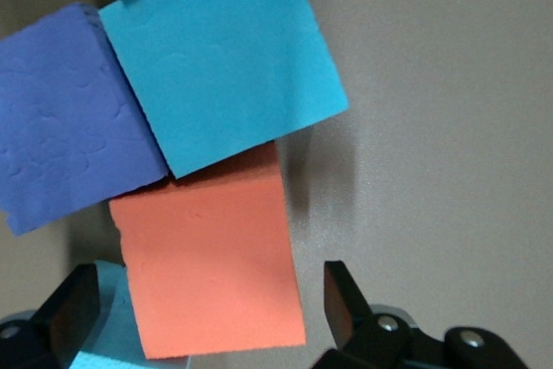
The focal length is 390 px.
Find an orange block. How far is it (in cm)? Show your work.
Location: (206, 239)
Opposite edges: (128, 272), (289, 243)
Apparent span = sqrt((289 - 128)^2 + (272 - 243)^2) = 164 px
Actual span ≈ 5.5 cm
Depth = focal length * actual span / apparent span = 390 * 5.5 / 164 = 13.1 cm
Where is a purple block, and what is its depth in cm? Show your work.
Location: (42, 107)
Opposite edges: (8, 38), (90, 204)
Apparent span = sqrt((90 - 8)^2 + (204 - 38)^2) = 185 px
Actual span ≈ 5.9 cm
Depth = focal length * actual span / apparent span = 390 * 5.9 / 185 = 12.4 cm
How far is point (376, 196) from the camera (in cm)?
18.2
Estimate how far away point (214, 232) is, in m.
0.126
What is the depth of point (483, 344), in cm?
9.4
